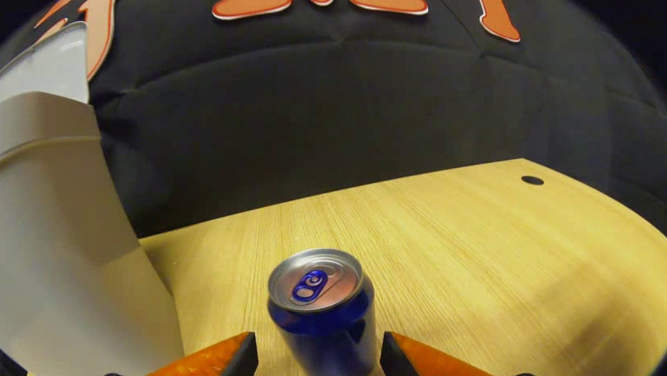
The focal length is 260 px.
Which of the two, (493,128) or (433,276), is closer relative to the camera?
(433,276)

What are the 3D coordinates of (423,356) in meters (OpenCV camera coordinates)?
(0.046, 0.088, 0.093)

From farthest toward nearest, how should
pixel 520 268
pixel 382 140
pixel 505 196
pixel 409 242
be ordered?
pixel 382 140 > pixel 505 196 > pixel 409 242 > pixel 520 268

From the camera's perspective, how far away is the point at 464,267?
0.243m

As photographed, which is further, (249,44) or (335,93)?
(335,93)

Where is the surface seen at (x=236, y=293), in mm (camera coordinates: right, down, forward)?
(-112, 136, 258)

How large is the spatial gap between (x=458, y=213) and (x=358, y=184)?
19.6 centimetres

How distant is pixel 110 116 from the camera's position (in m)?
0.289

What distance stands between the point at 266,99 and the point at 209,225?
0.860 ft

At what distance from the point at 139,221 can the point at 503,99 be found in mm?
785

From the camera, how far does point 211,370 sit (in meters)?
0.077

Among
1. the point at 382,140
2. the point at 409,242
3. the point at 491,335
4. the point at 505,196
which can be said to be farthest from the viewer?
the point at 382,140

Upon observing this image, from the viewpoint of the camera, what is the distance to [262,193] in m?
0.439

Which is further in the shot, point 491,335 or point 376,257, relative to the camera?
point 376,257

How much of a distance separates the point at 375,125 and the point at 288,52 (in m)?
0.200

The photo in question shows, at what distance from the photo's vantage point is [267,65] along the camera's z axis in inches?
13.61

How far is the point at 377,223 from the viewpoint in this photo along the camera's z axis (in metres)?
0.357

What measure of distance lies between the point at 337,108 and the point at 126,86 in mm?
351

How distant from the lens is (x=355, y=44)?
14.36 inches

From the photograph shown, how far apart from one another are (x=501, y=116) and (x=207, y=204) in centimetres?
63.0

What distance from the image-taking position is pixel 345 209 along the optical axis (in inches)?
16.24

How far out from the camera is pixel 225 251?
343mm

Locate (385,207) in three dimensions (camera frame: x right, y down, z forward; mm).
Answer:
(82, 33, 397)
